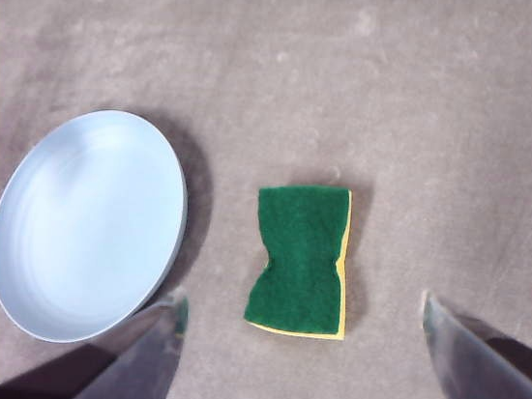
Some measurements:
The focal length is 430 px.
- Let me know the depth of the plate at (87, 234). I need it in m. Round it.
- 0.39 meters.
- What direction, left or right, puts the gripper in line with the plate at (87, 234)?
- Left.
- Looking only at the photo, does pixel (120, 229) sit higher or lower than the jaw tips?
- Higher.
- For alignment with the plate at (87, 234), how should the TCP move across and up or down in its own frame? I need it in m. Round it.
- Left: 0.19 meters / down: 0.08 meters.
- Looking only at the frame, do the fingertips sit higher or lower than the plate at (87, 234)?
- Lower.
